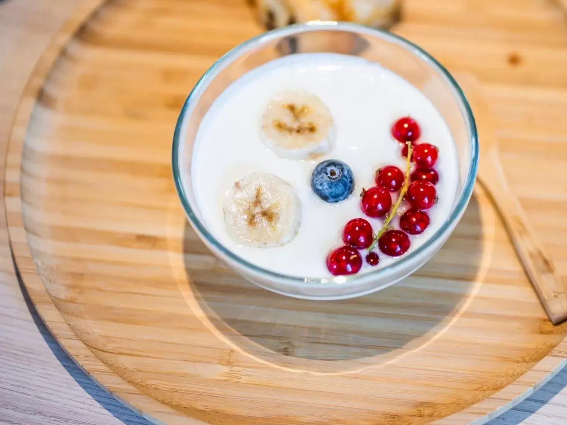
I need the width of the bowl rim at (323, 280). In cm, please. 11.2 cm
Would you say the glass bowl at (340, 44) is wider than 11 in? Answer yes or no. no
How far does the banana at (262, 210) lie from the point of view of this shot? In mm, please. 384 mm
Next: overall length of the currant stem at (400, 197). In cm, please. 4.1 cm
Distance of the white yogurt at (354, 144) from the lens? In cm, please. 41.0 cm
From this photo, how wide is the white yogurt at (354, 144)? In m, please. 0.102 m
